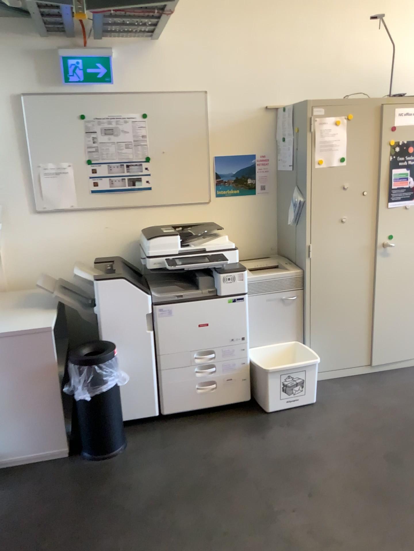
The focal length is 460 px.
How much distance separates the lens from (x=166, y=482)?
229cm

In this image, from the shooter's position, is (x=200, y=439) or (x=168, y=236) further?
(x=168, y=236)

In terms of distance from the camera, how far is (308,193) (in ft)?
9.59

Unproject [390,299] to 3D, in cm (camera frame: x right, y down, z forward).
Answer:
(131, 21, 324)

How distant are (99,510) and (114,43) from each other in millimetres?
2687

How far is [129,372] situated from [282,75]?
229 centimetres

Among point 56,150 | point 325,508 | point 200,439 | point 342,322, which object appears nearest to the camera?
point 325,508

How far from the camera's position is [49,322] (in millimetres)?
2463

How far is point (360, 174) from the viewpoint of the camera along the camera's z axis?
297cm

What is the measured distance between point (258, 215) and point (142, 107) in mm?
1129

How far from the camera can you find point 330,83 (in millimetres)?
3309

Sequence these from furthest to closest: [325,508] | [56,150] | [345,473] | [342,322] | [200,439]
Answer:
[342,322]
[56,150]
[200,439]
[345,473]
[325,508]

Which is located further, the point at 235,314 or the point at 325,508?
the point at 235,314

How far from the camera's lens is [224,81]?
3.15 m

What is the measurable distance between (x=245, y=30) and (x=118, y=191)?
1.41 meters

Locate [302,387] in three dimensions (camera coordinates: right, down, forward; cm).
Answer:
(61, 75, 291)

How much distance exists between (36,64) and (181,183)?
117 centimetres

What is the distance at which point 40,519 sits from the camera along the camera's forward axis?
210cm

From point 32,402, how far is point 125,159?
5.42 ft

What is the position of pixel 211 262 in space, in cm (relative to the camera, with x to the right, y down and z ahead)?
(3, -4, 280)

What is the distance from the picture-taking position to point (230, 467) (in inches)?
93.7

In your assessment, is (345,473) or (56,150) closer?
(345,473)

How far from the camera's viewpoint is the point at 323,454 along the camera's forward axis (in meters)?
2.45
